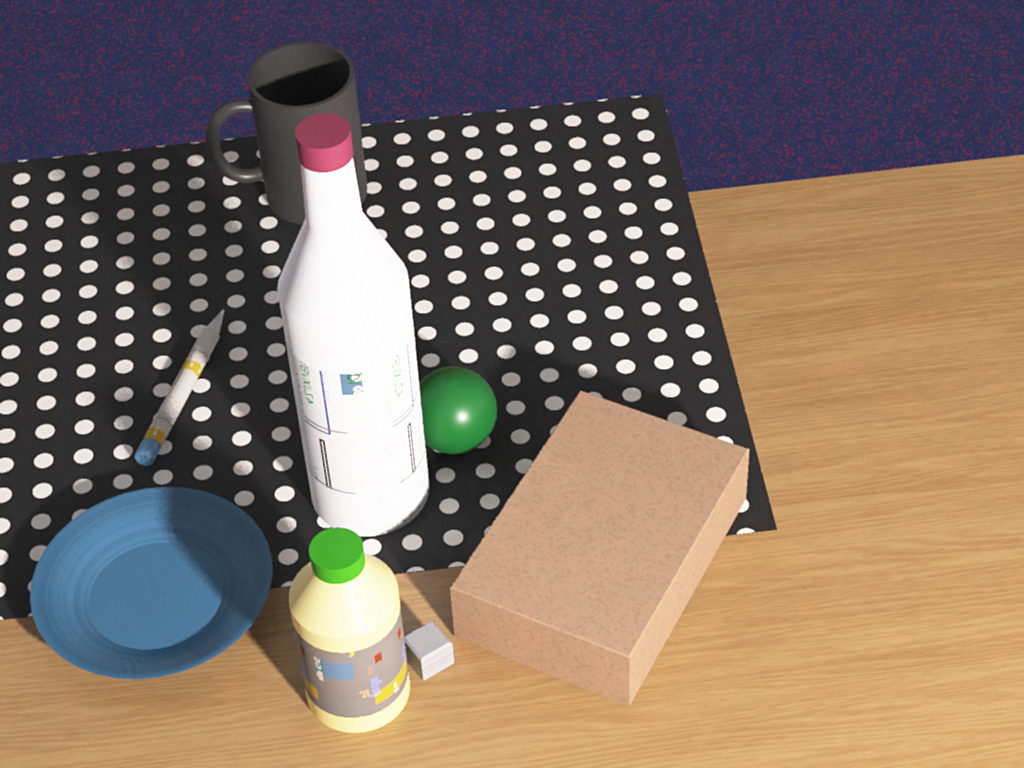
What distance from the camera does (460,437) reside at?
1.341 metres

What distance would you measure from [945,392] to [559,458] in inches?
10.97

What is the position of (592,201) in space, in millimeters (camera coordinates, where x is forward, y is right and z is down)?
(1538, 59, -134)

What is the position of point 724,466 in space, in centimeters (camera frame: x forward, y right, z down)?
(129.4, 13.1, 5.1)

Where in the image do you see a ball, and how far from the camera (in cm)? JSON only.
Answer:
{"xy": [456, 409], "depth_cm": 133.5}

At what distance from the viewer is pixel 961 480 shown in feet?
4.413

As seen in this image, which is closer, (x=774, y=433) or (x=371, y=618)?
(x=371, y=618)

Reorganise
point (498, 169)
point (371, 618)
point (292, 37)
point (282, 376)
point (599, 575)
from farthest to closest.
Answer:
point (292, 37), point (498, 169), point (282, 376), point (599, 575), point (371, 618)

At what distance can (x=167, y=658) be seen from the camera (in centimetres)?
125.7

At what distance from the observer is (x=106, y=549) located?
52.00 inches

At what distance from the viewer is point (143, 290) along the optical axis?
1491 mm

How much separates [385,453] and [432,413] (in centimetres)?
6.9

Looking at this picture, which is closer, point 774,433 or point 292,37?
point 774,433

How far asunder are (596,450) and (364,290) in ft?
0.665

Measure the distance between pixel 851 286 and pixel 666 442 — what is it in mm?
238

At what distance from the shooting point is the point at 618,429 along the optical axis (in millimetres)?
1318

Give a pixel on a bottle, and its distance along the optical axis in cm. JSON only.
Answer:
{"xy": [351, 348], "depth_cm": 120.6}

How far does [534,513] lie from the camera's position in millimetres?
1274

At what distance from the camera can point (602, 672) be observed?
4.012ft
